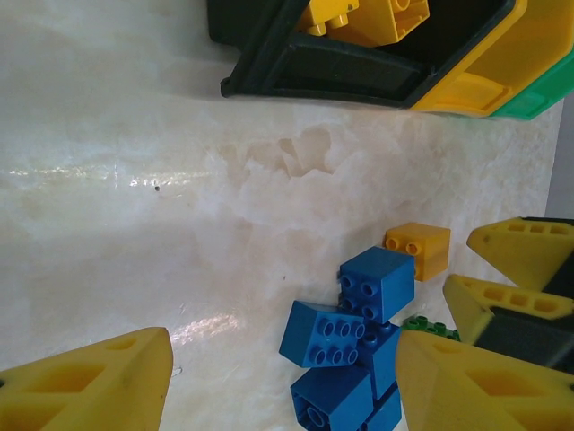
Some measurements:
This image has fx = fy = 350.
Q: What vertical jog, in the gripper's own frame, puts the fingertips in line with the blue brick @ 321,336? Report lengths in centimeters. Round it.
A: The up/down offset of the blue brick @ 321,336 from the tool axis, in the gripper's frame, is 7 cm down.
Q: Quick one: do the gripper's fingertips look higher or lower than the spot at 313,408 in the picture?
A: The gripper's fingertips are higher in the picture.
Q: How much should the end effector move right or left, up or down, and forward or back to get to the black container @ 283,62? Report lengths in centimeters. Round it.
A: I'd say 0 cm left, 7 cm up and 6 cm forward.
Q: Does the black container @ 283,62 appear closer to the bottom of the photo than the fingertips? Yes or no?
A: No.
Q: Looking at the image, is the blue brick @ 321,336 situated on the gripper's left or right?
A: Right!
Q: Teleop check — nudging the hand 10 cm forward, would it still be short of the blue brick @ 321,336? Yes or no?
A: No
